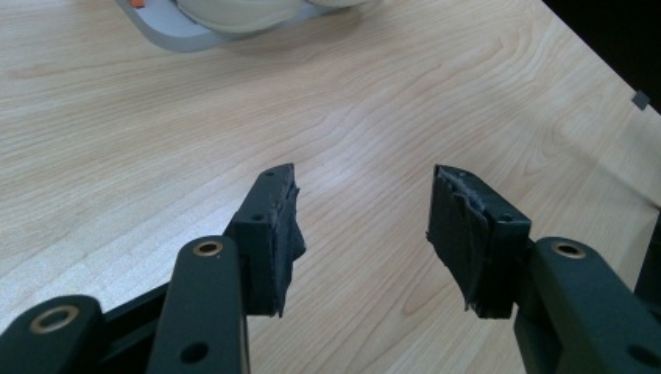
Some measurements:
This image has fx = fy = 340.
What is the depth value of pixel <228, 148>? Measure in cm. 19.9
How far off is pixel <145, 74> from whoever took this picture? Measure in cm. 20.2
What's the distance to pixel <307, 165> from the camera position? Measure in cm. 21.5
